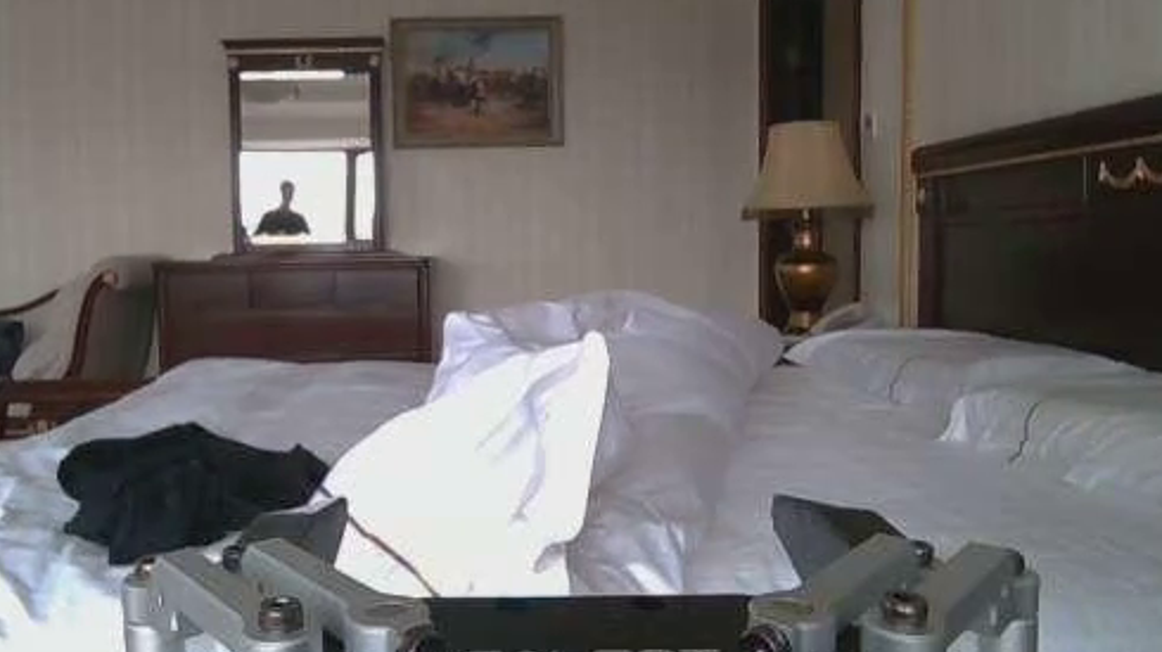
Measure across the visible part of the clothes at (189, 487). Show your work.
Actual size ≈ 29.5 cm
Edge pixels: (80, 508), (322, 462)
Apparent size = √((322 − 80)² + (508 − 462)²) = 246 px
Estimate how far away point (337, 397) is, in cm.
187.2
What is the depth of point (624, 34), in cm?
441.4
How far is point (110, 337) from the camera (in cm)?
384.1
